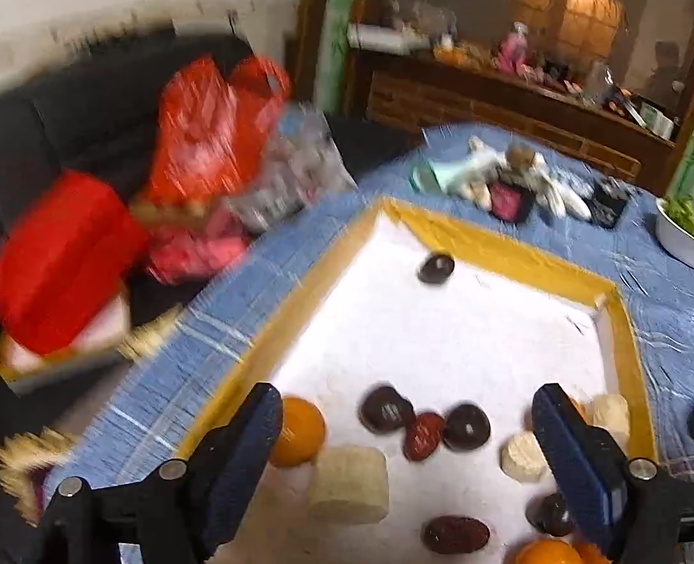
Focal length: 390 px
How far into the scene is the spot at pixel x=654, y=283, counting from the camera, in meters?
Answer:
0.363 m
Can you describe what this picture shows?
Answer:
A robot gripper reaches over a shallow box holding fruit and other small items on a cloth-covered table, with plastic bags on a dark seat and a cluttered shelf in the background.
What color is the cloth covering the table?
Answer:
Blue with white lines
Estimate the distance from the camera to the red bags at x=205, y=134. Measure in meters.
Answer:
0.739 m
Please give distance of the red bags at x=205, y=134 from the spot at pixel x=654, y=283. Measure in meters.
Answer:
0.819 m
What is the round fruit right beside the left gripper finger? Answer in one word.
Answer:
Orange
